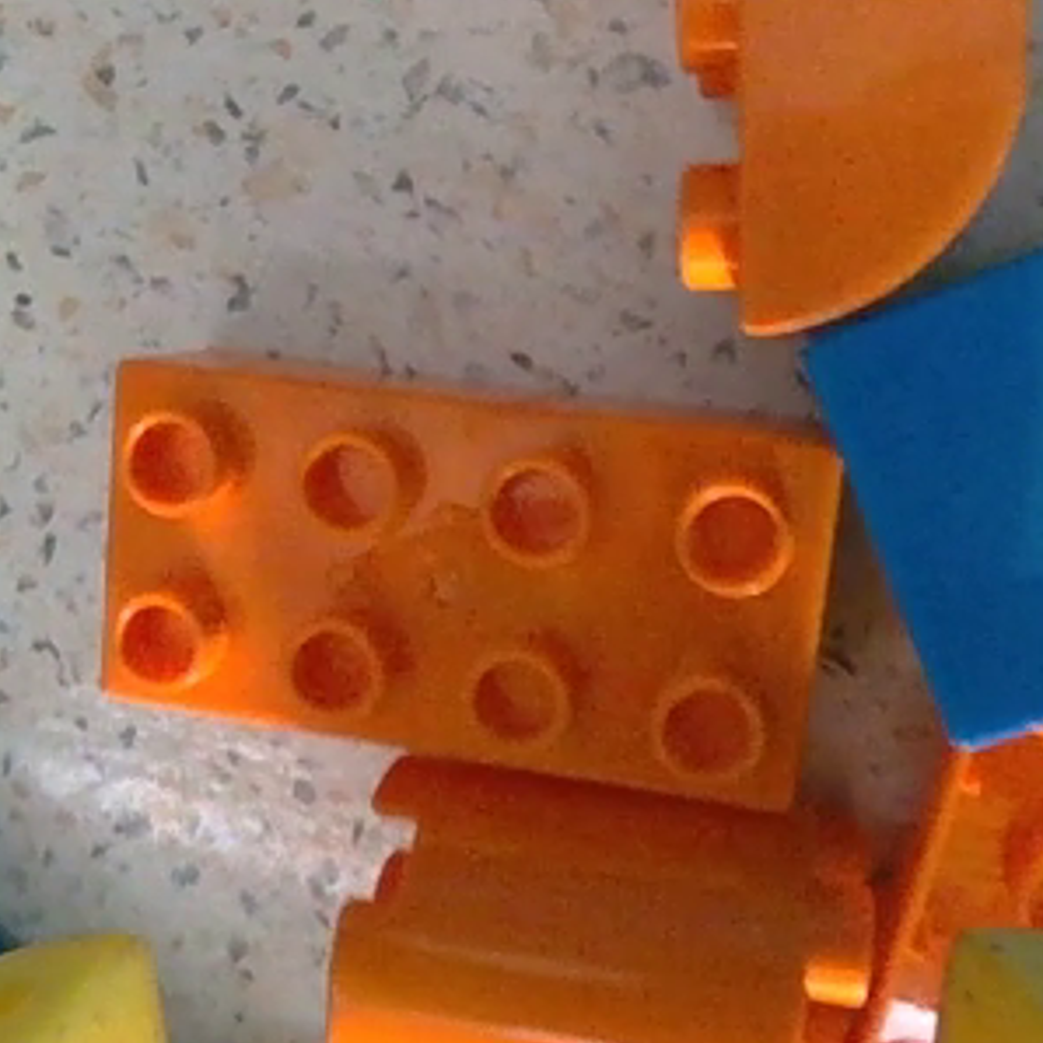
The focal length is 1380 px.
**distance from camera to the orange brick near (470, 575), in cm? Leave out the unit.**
11.6

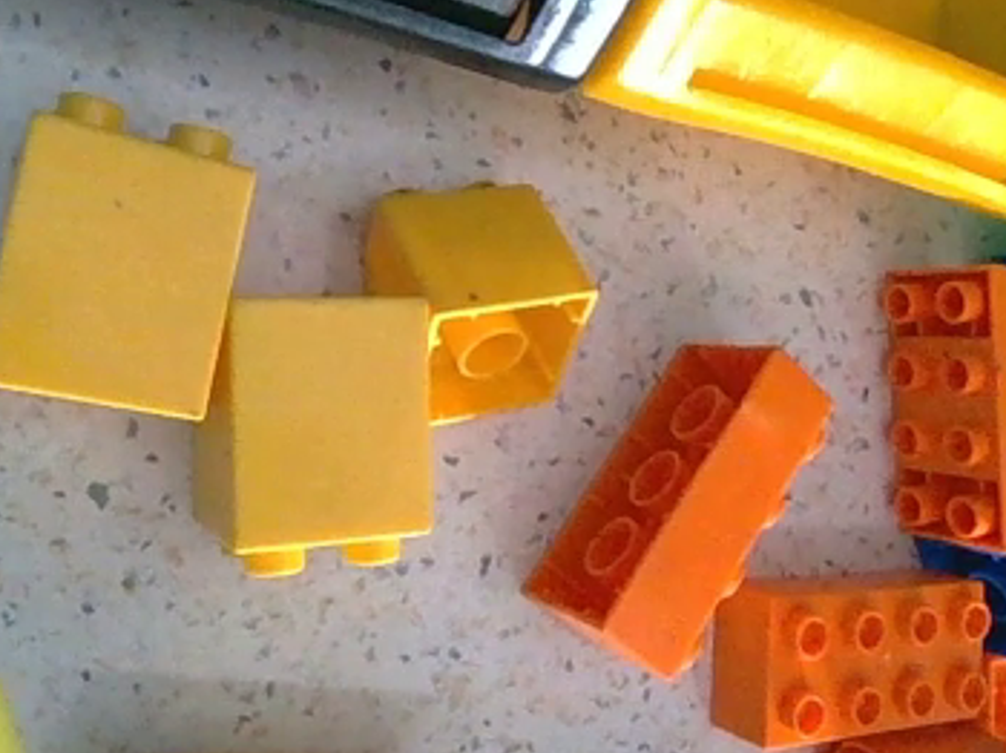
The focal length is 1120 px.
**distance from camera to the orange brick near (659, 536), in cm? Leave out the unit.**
20.1

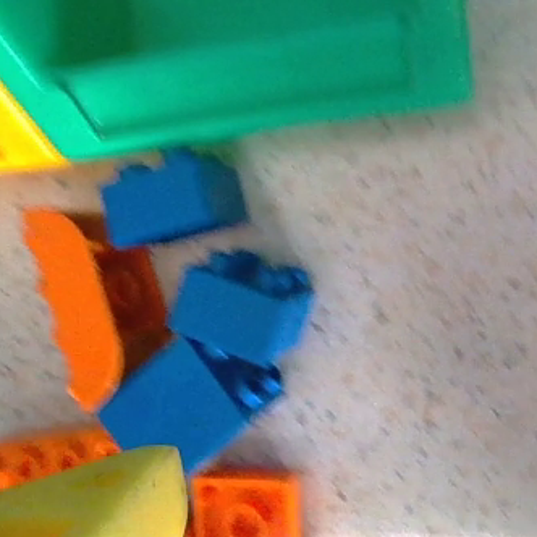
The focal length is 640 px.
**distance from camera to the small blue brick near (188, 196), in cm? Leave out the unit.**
17.8

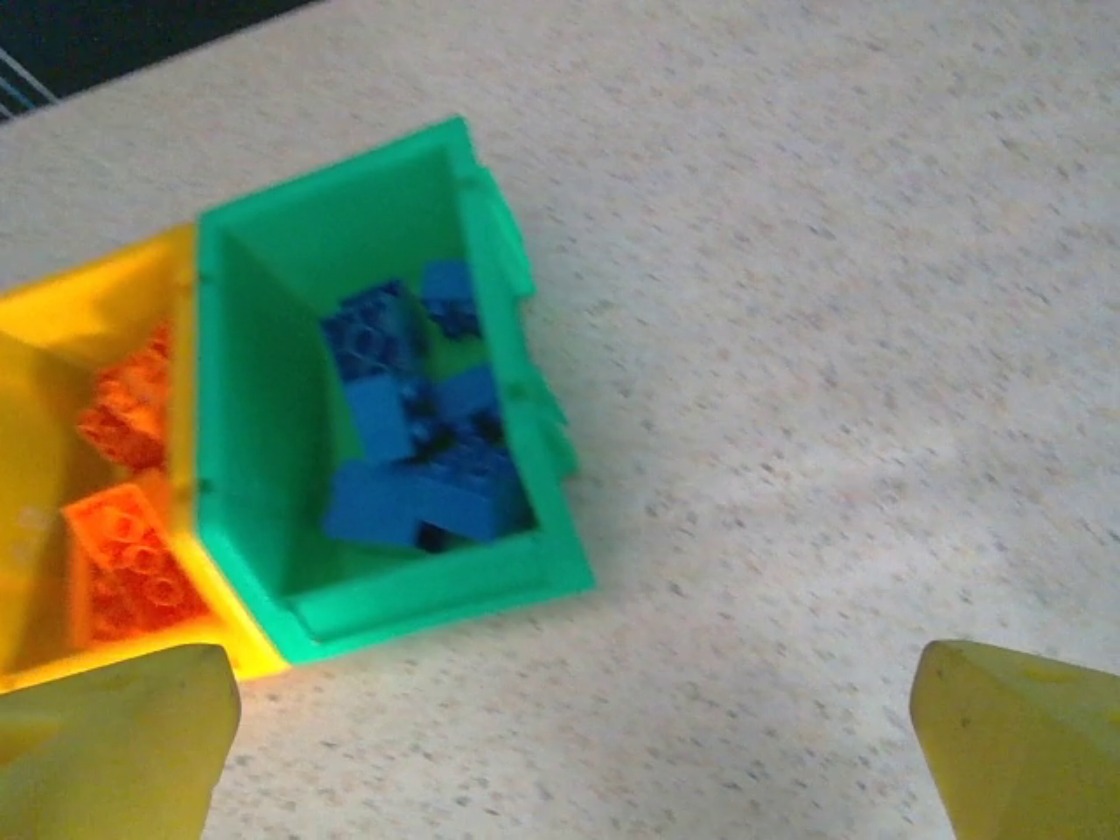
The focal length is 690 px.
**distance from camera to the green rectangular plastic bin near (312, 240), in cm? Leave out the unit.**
29.3

